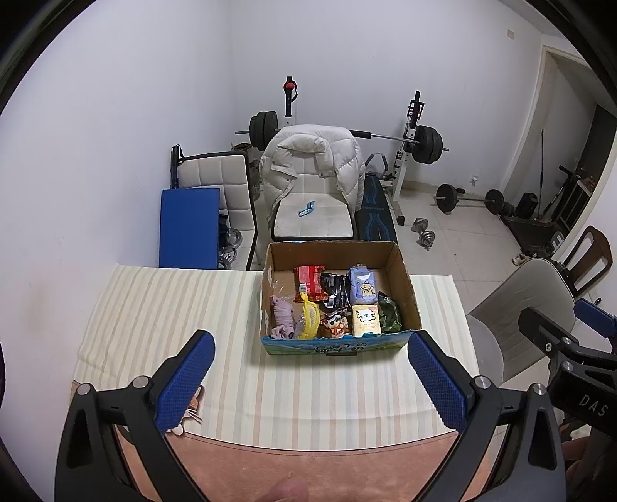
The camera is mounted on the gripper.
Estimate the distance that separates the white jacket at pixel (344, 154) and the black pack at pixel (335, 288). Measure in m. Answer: 0.882 m
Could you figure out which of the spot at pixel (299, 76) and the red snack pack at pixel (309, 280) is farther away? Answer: The spot at pixel (299, 76)
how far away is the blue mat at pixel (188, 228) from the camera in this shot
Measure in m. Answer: 0.937 m
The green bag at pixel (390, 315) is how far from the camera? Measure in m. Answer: 0.503 m
